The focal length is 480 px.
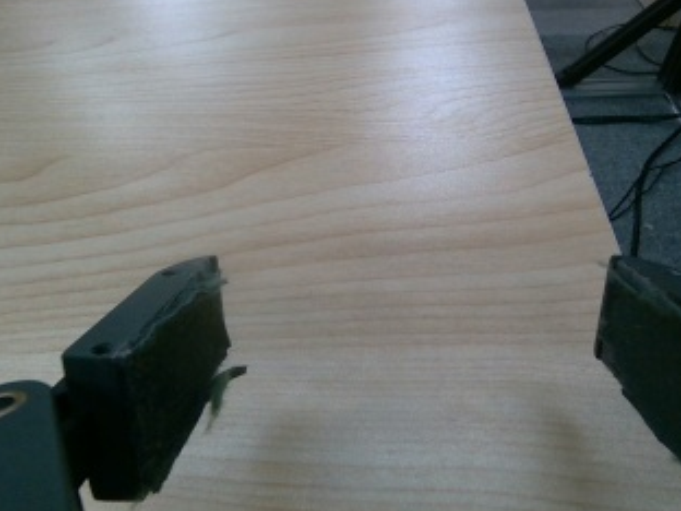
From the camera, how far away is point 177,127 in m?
0.200

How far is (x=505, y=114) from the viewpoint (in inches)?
7.26

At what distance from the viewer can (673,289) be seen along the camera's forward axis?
0.244 feet

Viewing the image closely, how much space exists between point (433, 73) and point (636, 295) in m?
0.156

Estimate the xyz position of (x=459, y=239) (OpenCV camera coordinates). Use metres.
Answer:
(0.038, -0.005, 0.148)

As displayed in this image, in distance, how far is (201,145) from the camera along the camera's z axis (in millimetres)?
192

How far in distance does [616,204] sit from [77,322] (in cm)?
126.1

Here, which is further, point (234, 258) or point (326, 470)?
point (234, 258)

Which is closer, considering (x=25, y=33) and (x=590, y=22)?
(x=25, y=33)

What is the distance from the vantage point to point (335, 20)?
0.248 meters

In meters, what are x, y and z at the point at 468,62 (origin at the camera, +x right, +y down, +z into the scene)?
(0.058, -0.088, 0.211)

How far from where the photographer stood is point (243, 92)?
21.2 cm

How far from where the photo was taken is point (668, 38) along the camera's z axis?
1.491m

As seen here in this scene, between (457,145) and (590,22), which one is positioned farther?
(590,22)

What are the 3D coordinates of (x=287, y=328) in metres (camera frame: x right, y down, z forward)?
(-0.015, 0.020, 0.134)

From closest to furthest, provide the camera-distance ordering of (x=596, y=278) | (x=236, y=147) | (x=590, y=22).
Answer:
(x=596, y=278) → (x=236, y=147) → (x=590, y=22)

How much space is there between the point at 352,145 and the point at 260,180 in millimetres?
37

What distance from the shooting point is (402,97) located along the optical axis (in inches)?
7.83

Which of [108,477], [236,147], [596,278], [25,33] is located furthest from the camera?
[25,33]

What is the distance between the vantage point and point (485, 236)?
0.482ft

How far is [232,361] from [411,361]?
48 millimetres

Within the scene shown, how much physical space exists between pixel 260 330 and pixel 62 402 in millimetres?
69

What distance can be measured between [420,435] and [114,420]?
0.230 ft
